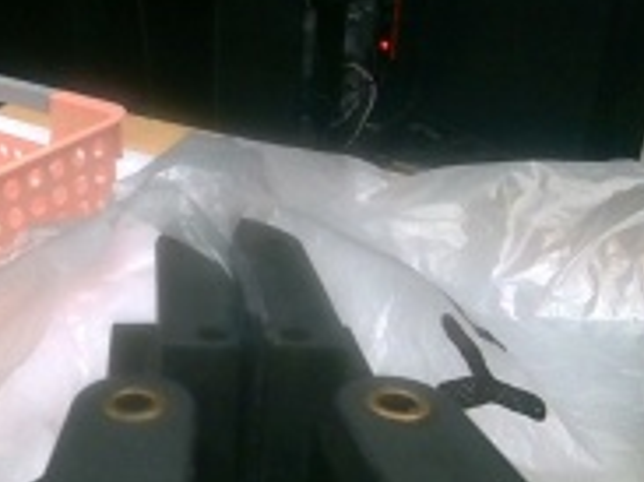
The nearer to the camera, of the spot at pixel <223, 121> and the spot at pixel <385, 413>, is the spot at pixel <385, 413>.
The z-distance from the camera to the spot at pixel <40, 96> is 0.4 m.
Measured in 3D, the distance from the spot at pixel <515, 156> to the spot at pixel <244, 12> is 0.8 m.
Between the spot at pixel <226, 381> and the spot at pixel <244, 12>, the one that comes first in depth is the spot at pixel <226, 381>.
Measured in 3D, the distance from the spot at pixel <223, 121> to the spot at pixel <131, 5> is 0.3 m.
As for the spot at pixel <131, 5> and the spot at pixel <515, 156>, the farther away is the spot at pixel <515, 156>.
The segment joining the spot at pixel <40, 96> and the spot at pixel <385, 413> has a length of 0.4 m.
